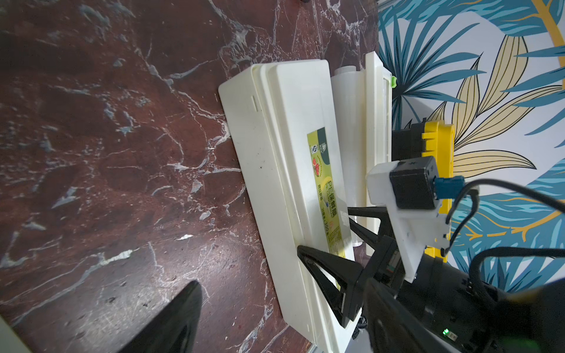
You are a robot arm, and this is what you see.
Question: Looking at the image, is the plastic wrap roll near (348, 138) situated on the gripper's left or right?
Answer: right

Question: From the fingertips, how far forward (along the gripper axis) is the plastic wrap roll near (348, 138)?
Answer: 11.6 in

